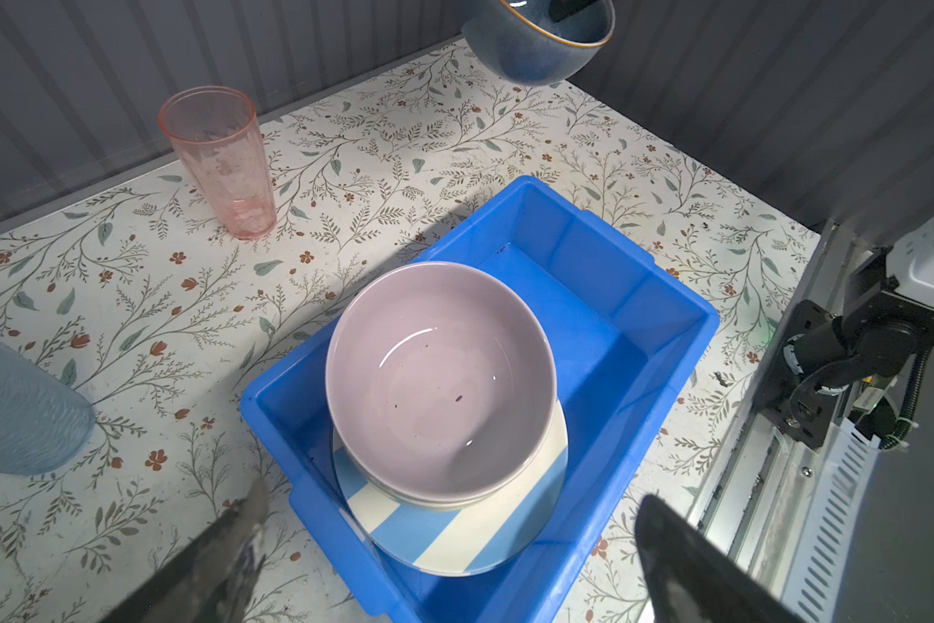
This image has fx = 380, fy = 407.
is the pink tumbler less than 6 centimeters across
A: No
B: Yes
A
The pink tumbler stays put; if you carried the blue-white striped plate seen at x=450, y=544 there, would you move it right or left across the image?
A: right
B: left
B
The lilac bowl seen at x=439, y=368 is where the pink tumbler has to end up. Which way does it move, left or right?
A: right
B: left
A
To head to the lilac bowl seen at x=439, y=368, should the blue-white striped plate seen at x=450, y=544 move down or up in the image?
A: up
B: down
A
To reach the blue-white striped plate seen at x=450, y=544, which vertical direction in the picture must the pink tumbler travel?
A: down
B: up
A
